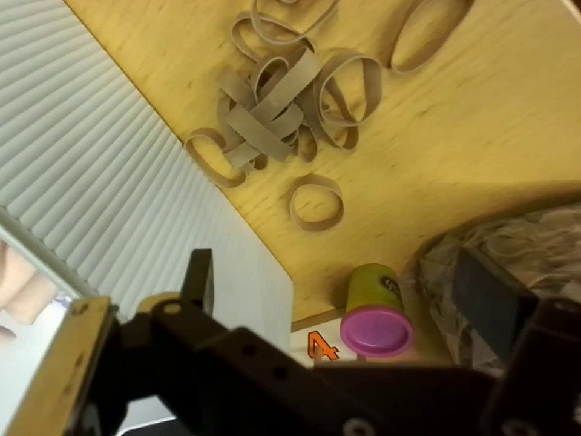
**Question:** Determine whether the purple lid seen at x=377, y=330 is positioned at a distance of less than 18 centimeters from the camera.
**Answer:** no

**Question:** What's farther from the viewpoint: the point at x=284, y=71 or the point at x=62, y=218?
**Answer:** point at x=284, y=71

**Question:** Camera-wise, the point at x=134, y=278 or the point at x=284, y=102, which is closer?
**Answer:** point at x=134, y=278

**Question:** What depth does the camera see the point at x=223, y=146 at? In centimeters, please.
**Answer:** 30.6

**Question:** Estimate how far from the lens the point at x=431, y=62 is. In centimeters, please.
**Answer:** 26.0

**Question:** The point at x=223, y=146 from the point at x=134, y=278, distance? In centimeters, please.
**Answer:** 12.5

